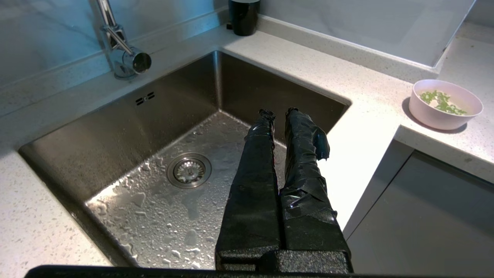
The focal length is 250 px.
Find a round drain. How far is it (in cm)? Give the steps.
Location: (189, 167)
Edges: (167, 170), (210, 170)
Span in the image = 210 - 167 = 43 px
Real span ≈ 11.1 cm
Distance from the camera = focal length * real span / span in the image = 250 * 11.1 / 43 = 64.5 cm
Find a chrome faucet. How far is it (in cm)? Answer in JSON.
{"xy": [131, 60], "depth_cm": 48.7}
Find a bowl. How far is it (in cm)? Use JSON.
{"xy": [434, 118], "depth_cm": 45.8}
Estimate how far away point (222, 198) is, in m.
0.601
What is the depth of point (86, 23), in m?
0.507
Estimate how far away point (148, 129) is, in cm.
62.2
